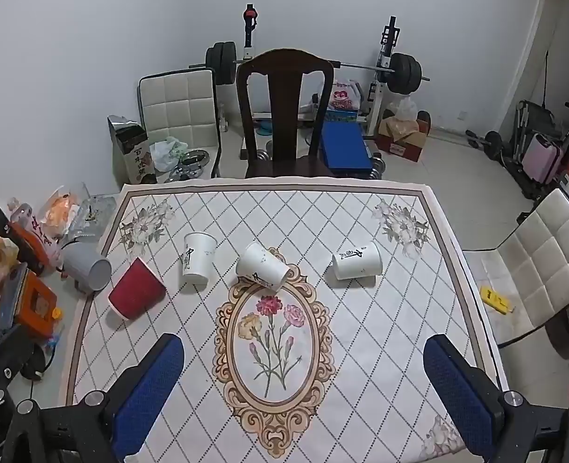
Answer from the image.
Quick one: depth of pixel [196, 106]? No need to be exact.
1.3 m
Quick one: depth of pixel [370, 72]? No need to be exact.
2.0 m
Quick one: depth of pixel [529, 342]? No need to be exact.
1.1 m
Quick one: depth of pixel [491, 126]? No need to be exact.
2.4 m
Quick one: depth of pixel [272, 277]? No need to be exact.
0.5 m
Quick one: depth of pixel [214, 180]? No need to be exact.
0.8 m
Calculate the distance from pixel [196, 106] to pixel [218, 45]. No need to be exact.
0.7 m
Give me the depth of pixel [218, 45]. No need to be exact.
1.6 m
